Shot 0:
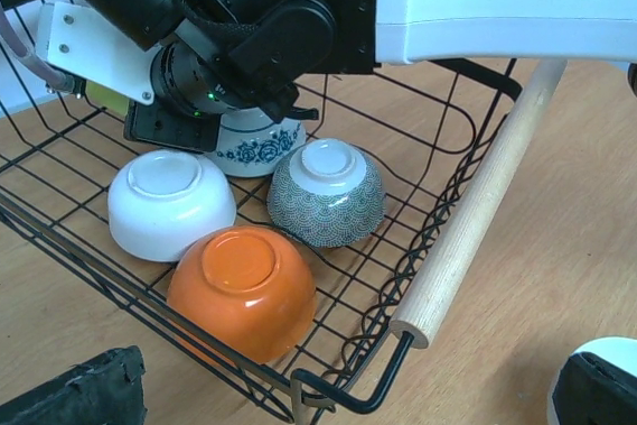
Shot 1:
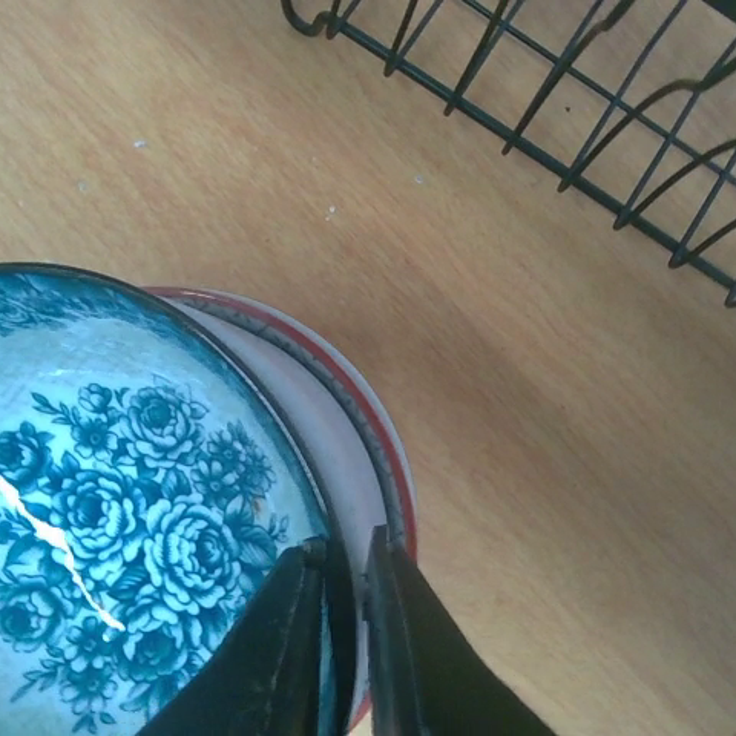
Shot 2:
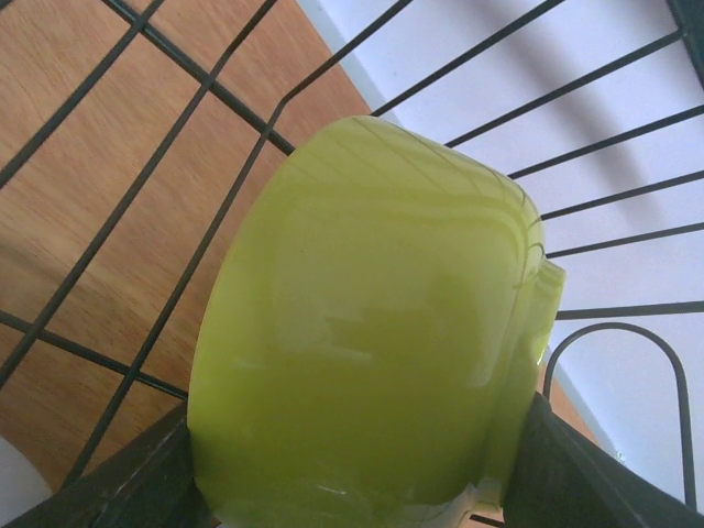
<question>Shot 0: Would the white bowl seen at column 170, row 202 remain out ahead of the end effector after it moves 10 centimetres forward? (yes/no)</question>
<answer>yes</answer>
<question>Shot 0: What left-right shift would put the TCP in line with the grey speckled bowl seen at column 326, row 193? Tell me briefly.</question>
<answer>Approximately 2.3 centimetres to the left.</answer>
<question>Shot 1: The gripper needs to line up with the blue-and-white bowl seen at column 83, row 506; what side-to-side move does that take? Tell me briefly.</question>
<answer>Maybe 6.0 centimetres to the left.</answer>
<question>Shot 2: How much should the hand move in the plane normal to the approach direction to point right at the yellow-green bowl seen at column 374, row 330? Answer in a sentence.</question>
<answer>It needs 0.4 centimetres to the right and 2.9 centimetres up.</answer>
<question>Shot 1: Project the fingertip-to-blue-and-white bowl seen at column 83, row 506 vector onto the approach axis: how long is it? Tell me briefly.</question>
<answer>3.9 centimetres from the fingertips.</answer>
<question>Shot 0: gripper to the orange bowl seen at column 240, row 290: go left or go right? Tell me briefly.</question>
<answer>Left, judging by the image.</answer>
